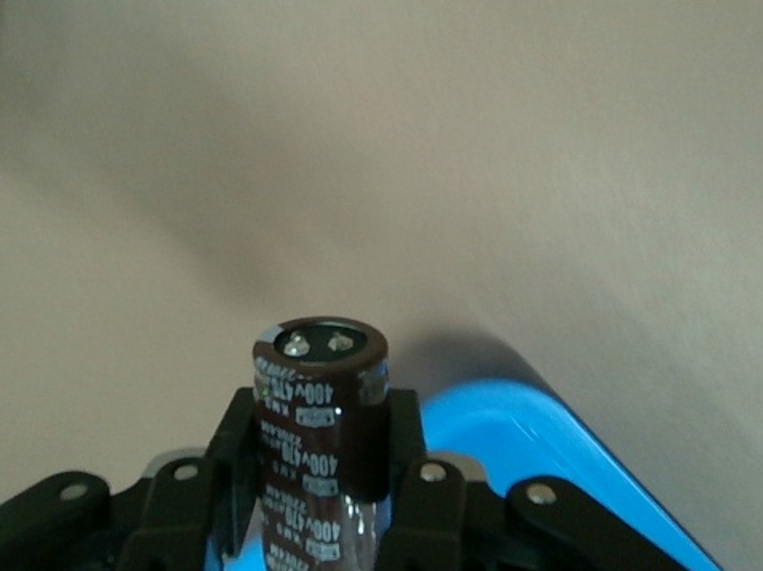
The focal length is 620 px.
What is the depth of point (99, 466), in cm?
28.0
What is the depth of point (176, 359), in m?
0.266
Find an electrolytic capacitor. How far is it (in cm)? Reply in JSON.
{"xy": [317, 437], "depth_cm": 12.6}
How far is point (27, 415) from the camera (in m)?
0.277
